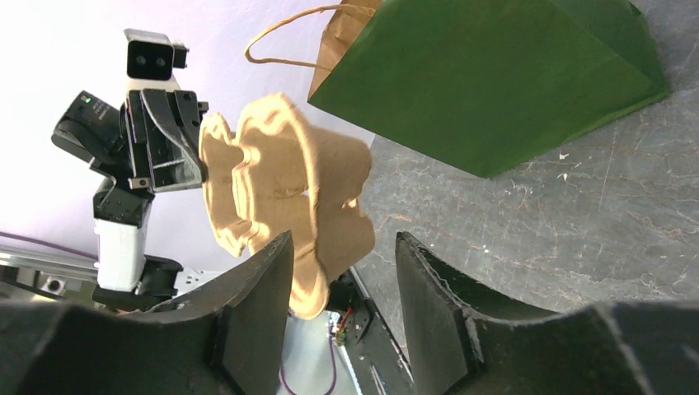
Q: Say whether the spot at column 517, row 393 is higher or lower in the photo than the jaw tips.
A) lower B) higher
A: A)
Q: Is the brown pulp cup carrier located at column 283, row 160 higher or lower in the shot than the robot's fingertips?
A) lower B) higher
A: B)
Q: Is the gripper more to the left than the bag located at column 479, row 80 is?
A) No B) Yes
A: B)
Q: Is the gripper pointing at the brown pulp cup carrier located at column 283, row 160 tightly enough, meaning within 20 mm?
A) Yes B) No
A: B)
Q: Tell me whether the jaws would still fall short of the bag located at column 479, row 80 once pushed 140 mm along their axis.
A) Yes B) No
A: A)
